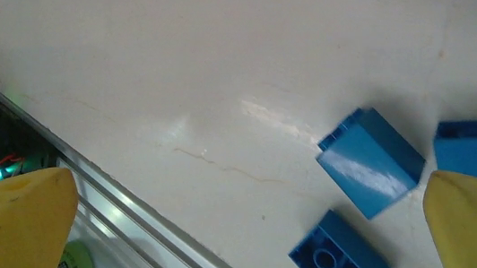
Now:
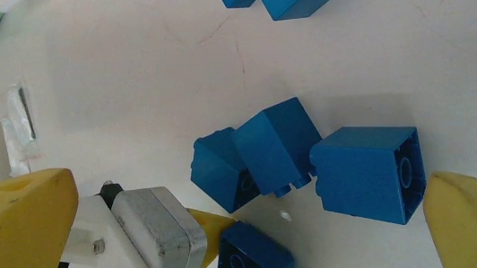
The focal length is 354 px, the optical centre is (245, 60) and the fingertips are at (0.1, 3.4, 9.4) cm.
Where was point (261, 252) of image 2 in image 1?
[363, 257]
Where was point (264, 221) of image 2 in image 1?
[371, 229]
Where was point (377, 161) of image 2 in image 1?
out of view
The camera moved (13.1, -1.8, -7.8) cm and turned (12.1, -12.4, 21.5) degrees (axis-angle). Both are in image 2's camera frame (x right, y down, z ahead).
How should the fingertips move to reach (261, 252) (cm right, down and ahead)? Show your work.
Same point in image 1: (363, 257)
Lens distortion: small
Corrected for the turn = (363, 257) rotated by (-12.1, 12.4, -21.5) degrees = (587, 311)
Disparity in x = 587 − 261 = 326 px
Pixels from centre = 587 − 245 = 342 px
Depth = (focal length × move right − pixels from centre × move ahead) / disparity = (354 × 13.1 − 342 × (-7.8)) / 326 = (4637.4 − (-2667.6)) / 326 = 7305 / 326 = 22.4 cm
Right of the camera = (x − centre x) × depth / focal length = (261 − 245) × 22.4 / 354 = 1.0 cm
Down from the camera = (y − centre y) × depth / focal length = (252 − 60) × 22.4 / 354 = 12.1 cm
Offset = (right, down, depth) − fingertips = (1.0, 12.1, 22.4) − (0.1, 3.4, 9.4) = (0.9, 8.7, 13.0) cm
Would closing now pinch that exact spot? no
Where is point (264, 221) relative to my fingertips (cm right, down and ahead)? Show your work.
Same point in image 1: (371, 229)
Lens distortion: small
Corrected for the turn = (371, 229) rotated by (-12.1, 12.4, -21.5) degrees = (578, 269)
Disparity in x = 578 − 264 = 314 px
Pixels from centre = 578 − 245 = 333 px
Depth = (focal length × move right − pixels from centre × move ahead) / disparity = (354 × 13.1 − 333 × (-7.8)) / 314 = (4637.4 − (-2597.4)) / 314 = 7234.8 / 314 = 23.0 cm
Right of the camera = (x − centre x) × depth / focal length = (264 − 245) × 23.0 / 354 = 1.2 cm
Down from the camera = (y − centre y) × depth / focal length = (221 − 60) × 23.0 / 354 = 10.5 cm
Offset = (right, down, depth) − fingertips = (1.2, 10.5, 23.0) − (0.1, 3.4, 9.4) = (1.1, 7.1, 13.6) cm
Would closing now pinch that exact spot? no
